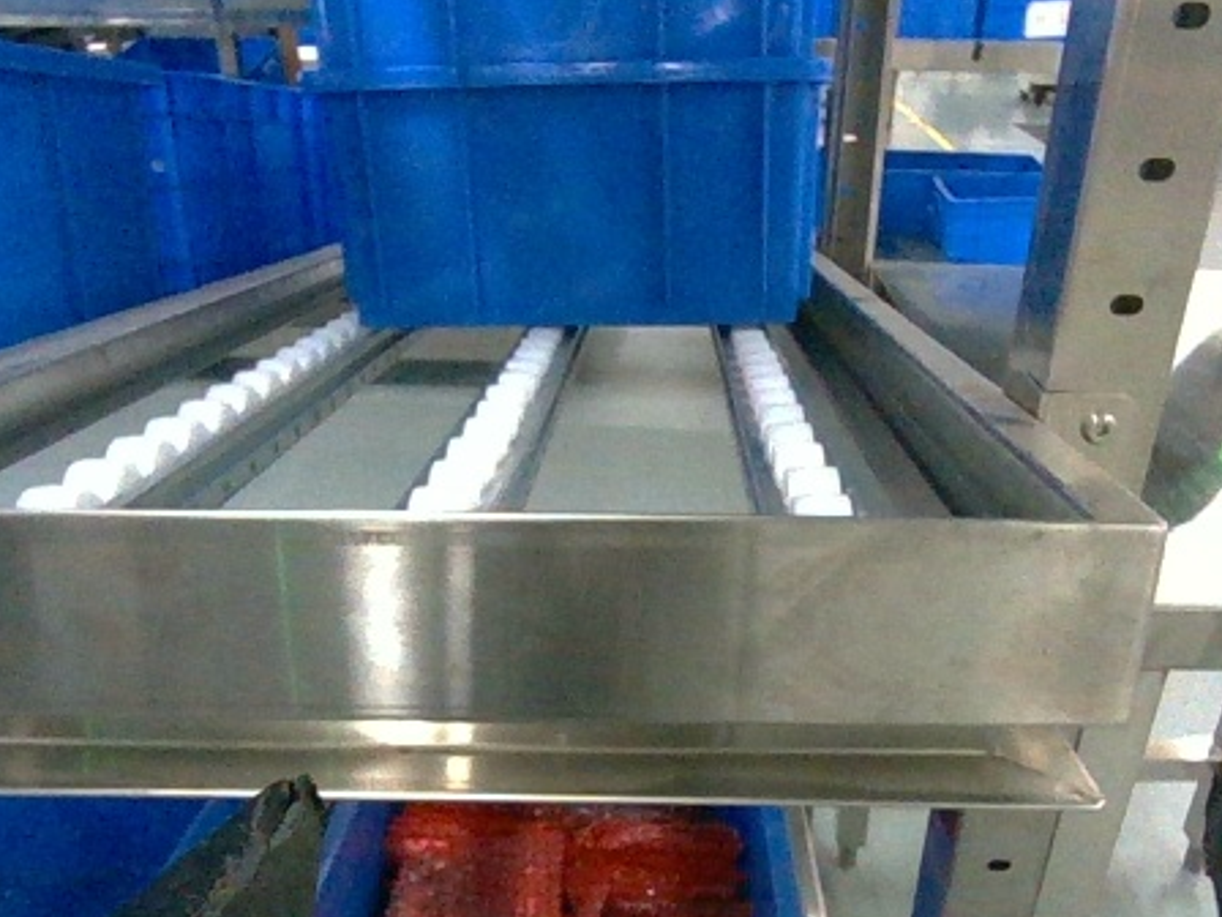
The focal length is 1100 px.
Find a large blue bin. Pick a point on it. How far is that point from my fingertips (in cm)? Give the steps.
Where the fingertips would meet: pixel (755, 827), depth ≈ 10.1 cm
Large blue bin: pixel (615, 192), depth ≈ 73.7 cm
Ahead = object depth − fingertip depth = 73.7 − 10.1 = 63.6 cm
Right of the fingertips ≈ -3.7 cm
Down from the fingertips ≈ -28.2 cm
Total distance = √(ahead² + right² + down²) = √(63.6² + (-3.7)² + (-28.2)²) = 69.7 cm
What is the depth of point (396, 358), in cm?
84.5
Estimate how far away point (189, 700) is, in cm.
34.3
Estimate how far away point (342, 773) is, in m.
0.349
